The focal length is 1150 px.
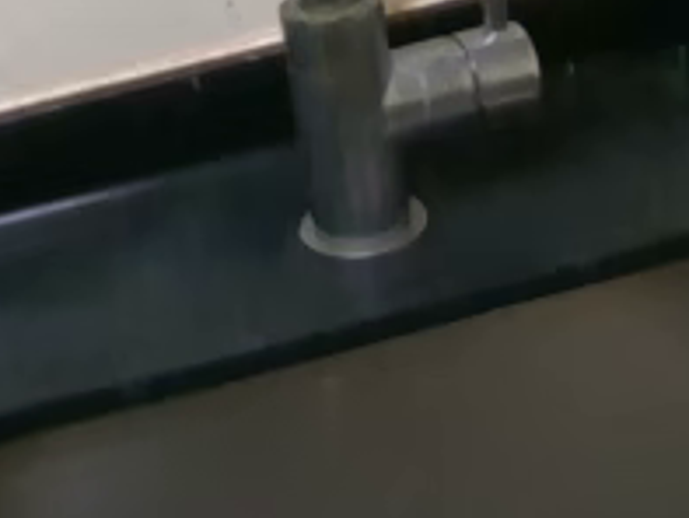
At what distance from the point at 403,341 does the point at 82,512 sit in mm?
127

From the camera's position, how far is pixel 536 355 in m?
0.430

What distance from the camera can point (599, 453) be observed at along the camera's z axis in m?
0.456

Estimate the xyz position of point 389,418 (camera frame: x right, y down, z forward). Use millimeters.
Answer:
(14, 56, 424)

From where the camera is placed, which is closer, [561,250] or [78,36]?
[561,250]

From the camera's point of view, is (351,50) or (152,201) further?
(152,201)

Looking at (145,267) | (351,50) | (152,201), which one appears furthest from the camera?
(152,201)

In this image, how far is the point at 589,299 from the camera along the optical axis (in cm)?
42.7

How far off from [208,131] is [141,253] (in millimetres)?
72

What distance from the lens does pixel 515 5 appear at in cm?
53.0

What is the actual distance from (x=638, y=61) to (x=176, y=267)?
0.245 metres

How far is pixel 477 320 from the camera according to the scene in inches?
16.47

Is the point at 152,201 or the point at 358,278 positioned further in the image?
the point at 152,201

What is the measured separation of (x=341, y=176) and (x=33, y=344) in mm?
131

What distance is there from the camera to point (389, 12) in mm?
520

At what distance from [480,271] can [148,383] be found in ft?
0.413

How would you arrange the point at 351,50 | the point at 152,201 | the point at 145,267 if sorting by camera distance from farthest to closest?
the point at 152,201 → the point at 145,267 → the point at 351,50

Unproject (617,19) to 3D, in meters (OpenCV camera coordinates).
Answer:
(0.124, -0.112, 0.546)

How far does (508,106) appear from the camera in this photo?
0.446 m

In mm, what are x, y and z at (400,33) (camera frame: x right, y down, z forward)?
(24, -101, 514)

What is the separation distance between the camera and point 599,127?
0.505m

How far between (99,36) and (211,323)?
14.9 centimetres

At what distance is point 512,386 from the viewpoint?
43.3cm
